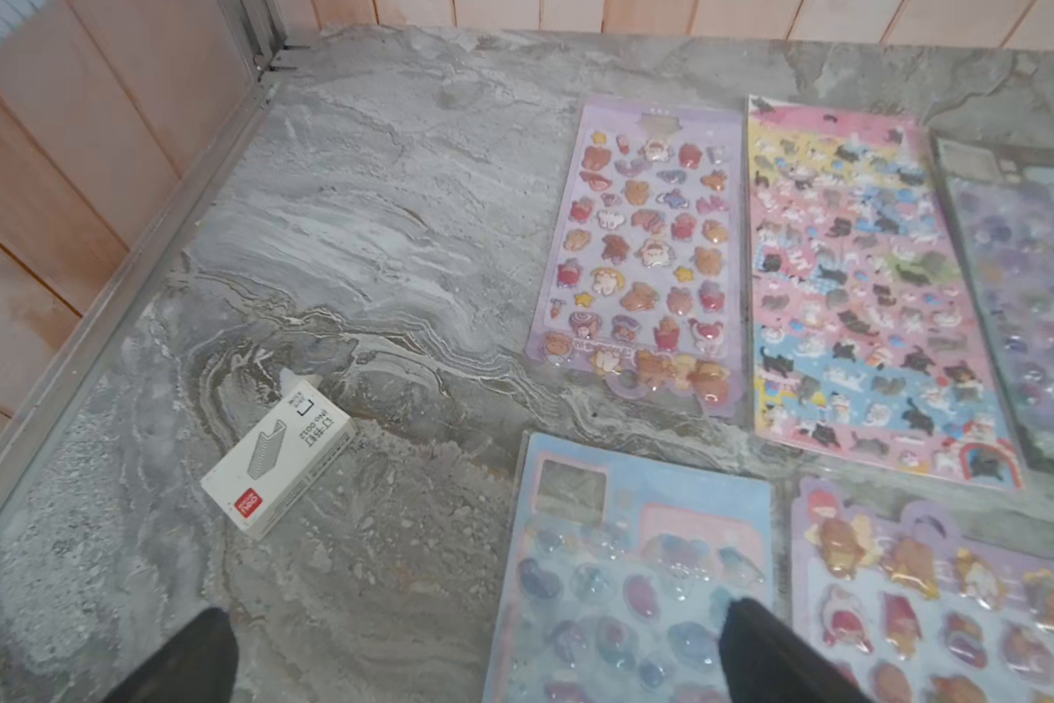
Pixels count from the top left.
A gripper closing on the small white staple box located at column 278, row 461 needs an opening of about 0.033 meters.
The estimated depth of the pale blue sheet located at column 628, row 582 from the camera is 0.181 meters.
